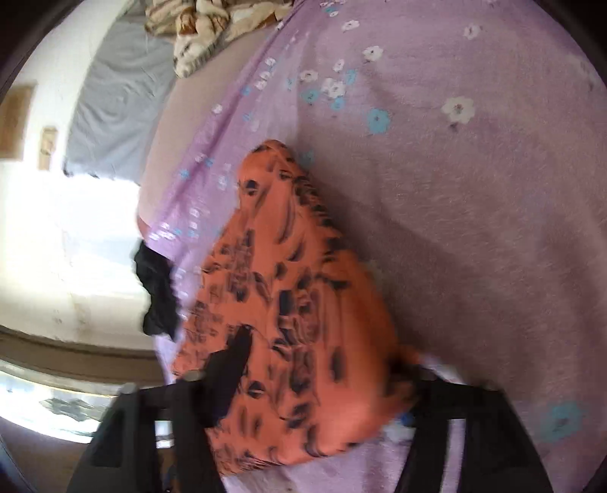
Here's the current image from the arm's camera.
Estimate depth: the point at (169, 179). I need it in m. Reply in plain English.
The point at (169, 179) is at a depth of 0.469 m.

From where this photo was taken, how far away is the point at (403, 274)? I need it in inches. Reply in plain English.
Measured from the camera, the point at (403, 274) is 4.4 in away.

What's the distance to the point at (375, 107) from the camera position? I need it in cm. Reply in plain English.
Seen from the camera, the point at (375, 107) lies at a depth of 13.3 cm.

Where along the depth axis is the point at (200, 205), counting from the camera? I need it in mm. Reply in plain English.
In this image, the depth of the point at (200, 205) is roughly 462 mm.

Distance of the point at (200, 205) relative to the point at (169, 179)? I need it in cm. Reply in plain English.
Measured in 3D, the distance from the point at (169, 179) to the point at (200, 205) is 13.0 cm.

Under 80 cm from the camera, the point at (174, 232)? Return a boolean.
True

